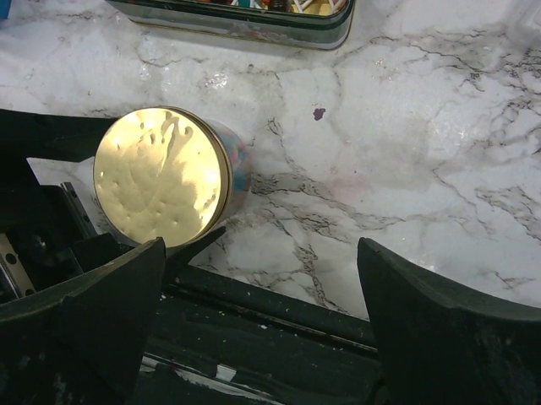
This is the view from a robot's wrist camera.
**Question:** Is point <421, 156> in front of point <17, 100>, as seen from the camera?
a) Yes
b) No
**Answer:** a)

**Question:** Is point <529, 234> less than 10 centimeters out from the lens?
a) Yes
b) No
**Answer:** b)

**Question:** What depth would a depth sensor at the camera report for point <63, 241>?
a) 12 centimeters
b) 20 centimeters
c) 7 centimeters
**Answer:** b)

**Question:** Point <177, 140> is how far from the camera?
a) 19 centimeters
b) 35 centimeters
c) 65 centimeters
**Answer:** a)

